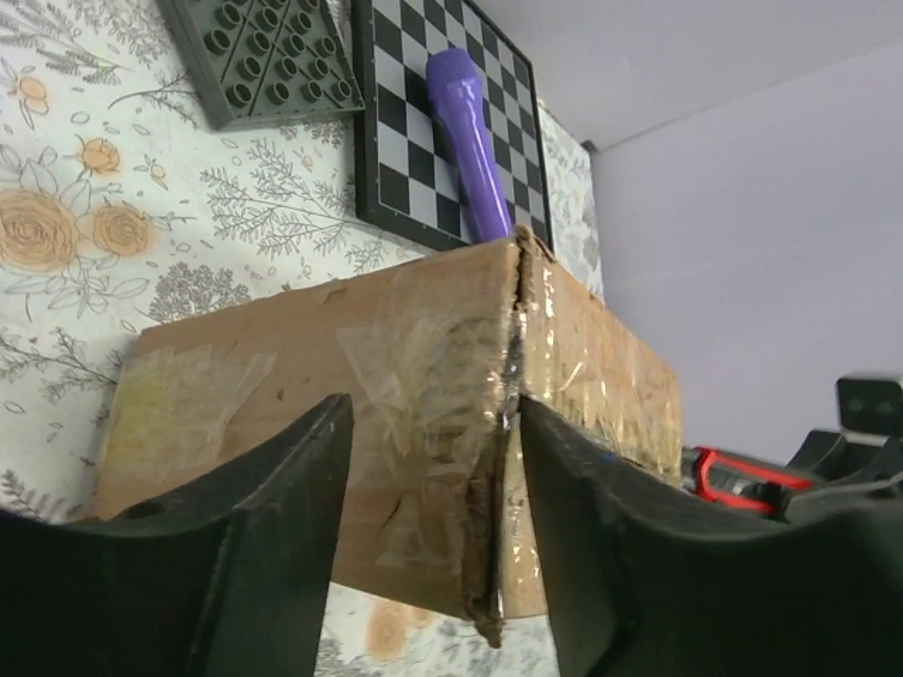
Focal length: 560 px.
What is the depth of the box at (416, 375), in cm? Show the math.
True span ≈ 9.8 cm
Edges: (350, 586), (457, 250)
Apparent span = √((457 − 350)² + (586 − 250)²) = 353 px
Distance from the camera = focal length × true span / apparent span = 560 × 9.8 / 353 = 15.5 cm
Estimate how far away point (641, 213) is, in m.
0.876
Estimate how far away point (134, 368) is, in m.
0.255
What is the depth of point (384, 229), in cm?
44.5
